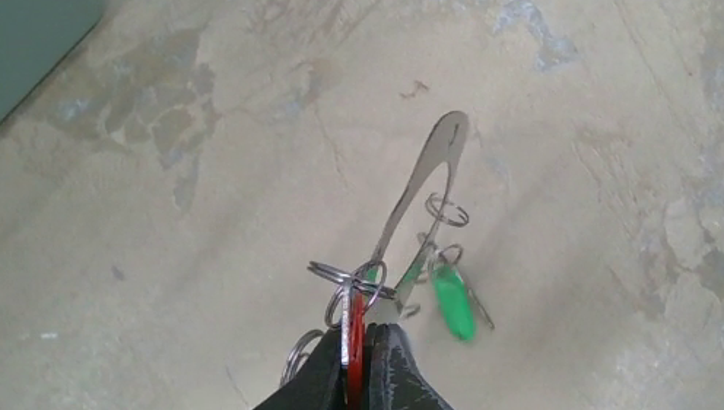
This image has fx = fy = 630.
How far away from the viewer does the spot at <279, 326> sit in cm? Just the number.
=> 37.5
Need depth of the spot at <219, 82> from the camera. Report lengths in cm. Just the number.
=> 40.4
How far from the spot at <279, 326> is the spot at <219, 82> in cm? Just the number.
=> 15.7
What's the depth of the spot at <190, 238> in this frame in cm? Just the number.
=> 38.7
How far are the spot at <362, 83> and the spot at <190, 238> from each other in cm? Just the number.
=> 14.3
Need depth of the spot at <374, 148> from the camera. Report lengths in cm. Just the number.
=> 39.2
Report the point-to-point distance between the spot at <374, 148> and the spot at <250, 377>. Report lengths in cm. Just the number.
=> 15.6
